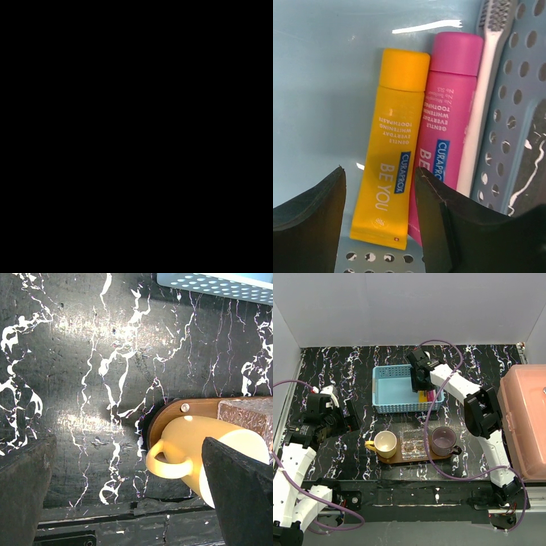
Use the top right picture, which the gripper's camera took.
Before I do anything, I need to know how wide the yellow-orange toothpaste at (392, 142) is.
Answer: about 30 mm
